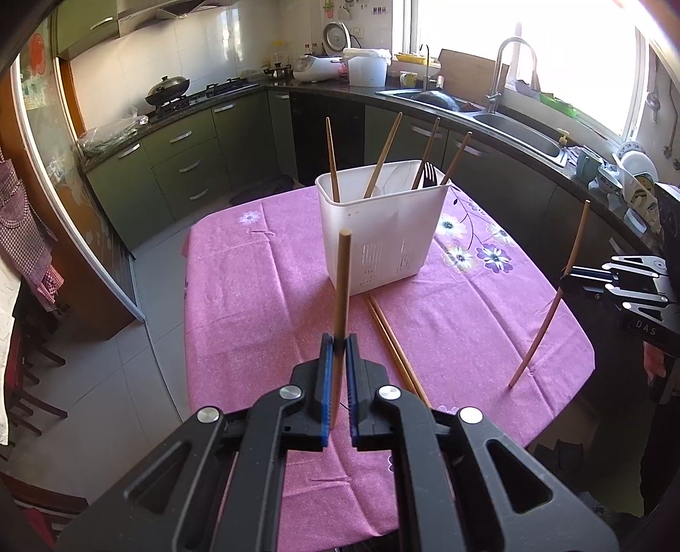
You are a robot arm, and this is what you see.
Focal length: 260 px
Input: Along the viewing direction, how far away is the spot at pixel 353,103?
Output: That's 967 mm.
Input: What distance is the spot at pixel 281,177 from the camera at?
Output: Somewhere near 1905 mm.
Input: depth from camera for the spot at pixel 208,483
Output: Maybe 45 mm.
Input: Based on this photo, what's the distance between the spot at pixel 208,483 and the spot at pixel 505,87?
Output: About 1490 mm, straight-line.
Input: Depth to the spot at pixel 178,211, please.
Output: It's roughly 1514 mm from the lens.
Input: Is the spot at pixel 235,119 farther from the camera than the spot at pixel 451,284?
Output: yes
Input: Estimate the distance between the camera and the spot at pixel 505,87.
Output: It's about 804 mm away.
